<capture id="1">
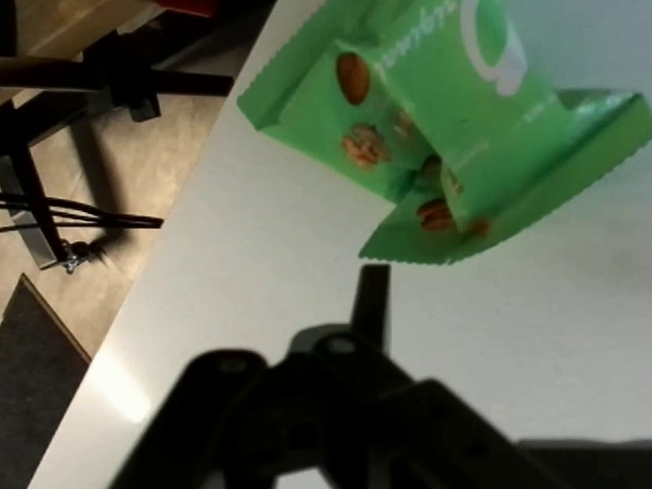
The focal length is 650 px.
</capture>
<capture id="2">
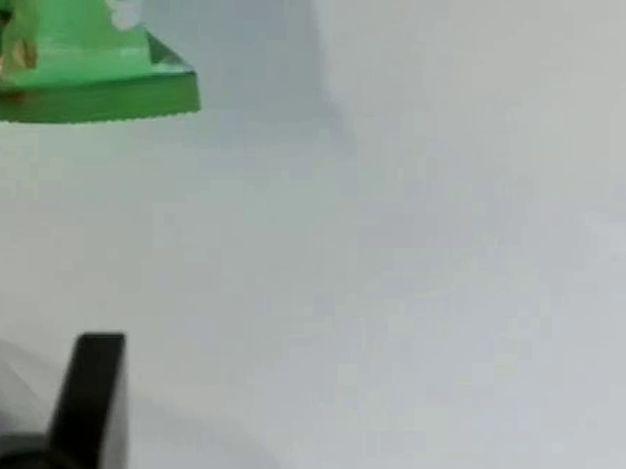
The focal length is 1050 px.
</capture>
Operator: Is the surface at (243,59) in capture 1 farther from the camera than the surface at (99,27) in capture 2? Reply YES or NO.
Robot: YES
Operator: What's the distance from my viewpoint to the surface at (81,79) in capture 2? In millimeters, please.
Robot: approximately 308 millimetres
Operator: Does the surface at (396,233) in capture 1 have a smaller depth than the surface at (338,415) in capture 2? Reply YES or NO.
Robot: YES
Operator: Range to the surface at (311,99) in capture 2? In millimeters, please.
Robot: approximately 354 millimetres
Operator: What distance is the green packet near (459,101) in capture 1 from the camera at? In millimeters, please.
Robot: approximately 154 millimetres
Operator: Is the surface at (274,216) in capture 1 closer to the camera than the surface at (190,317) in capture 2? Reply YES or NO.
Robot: YES
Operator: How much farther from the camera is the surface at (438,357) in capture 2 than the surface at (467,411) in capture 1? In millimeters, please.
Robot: 307 millimetres
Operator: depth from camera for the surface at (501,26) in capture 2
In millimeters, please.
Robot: approximately 362 millimetres
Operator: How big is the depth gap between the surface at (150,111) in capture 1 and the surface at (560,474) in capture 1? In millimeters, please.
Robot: approximately 406 millimetres
